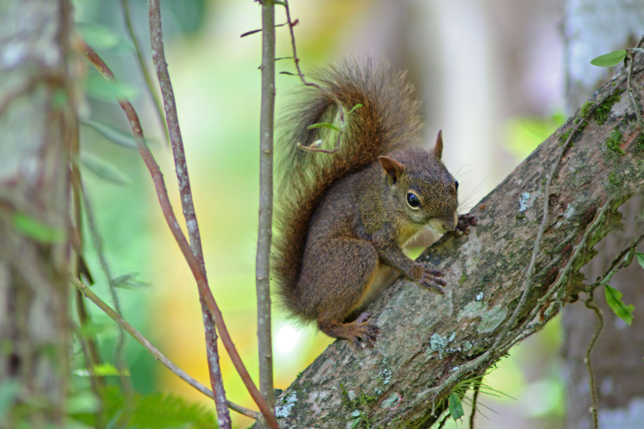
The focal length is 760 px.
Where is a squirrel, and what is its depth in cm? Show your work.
Pixel: (356, 198)
Edges: (335, 337), (377, 67)
Apparent size = sqrt((377 - 335)^2 + (337 - 67)^2) = 273 px
Real size: about 18.0 cm
Distance = focal length * real size / apparent size = 760 * 18.0 / 273 = 50.1 cm
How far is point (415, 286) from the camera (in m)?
0.41
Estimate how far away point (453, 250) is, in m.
0.42
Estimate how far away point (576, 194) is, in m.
0.39
